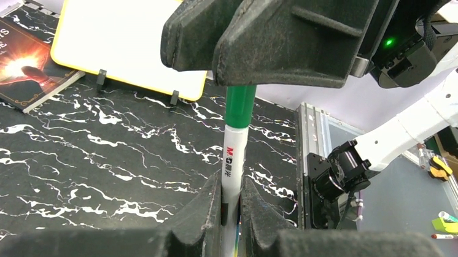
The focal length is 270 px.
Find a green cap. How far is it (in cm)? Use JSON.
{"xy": [240, 93], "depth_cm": 9.5}
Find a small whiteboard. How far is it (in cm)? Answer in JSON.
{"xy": [108, 36], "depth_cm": 53.0}
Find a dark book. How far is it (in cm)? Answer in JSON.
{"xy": [21, 76], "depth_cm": 47.4}
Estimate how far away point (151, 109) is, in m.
0.555
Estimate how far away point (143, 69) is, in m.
0.549
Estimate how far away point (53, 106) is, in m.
0.474
